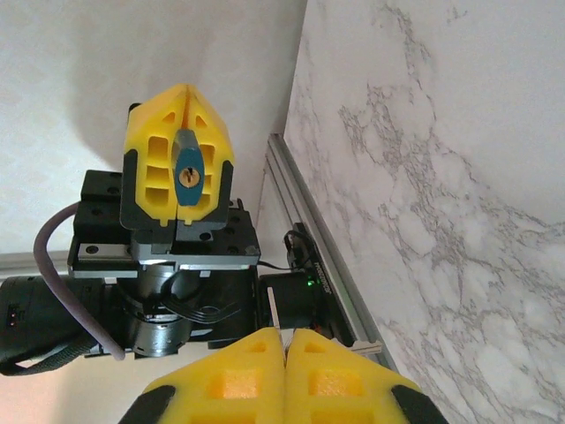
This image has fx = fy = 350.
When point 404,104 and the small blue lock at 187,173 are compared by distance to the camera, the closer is the small blue lock at 187,173.
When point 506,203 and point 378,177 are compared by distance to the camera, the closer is point 506,203.
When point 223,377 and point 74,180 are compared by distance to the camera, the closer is point 223,377.
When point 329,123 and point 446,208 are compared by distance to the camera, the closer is point 446,208.
